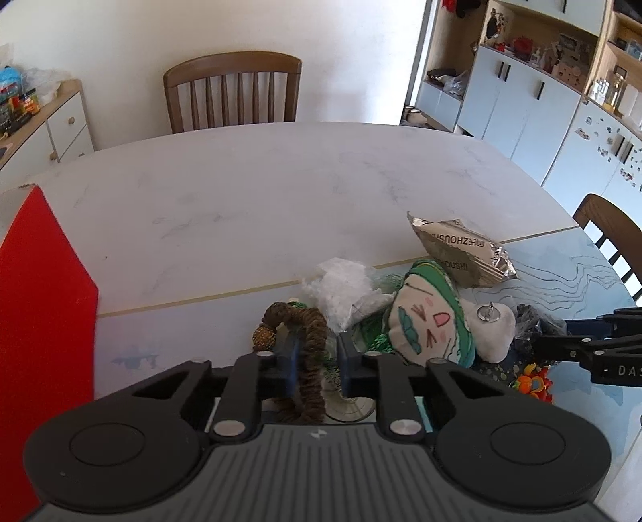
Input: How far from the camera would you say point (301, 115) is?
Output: approximately 106.4 centimeters
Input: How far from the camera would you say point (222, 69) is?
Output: approximately 76.1 centimeters
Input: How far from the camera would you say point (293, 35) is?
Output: approximately 80.9 centimeters
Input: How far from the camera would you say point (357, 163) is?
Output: approximately 35.2 centimeters
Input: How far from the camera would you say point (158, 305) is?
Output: approximately 19.8 centimeters
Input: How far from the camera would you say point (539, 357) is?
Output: approximately 17.5 centimeters
